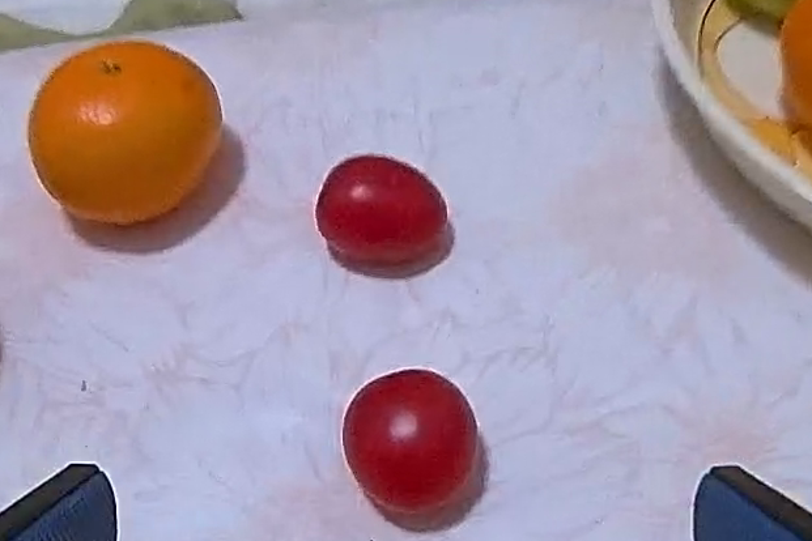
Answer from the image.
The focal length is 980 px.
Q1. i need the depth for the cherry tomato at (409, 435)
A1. Roughly 21.5 cm.

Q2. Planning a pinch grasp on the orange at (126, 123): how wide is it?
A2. Roughly 5.7 cm.

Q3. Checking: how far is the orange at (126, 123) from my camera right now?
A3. Roughly 26.3 cm.

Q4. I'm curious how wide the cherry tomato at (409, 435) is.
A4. Roughly 3.0 cm.

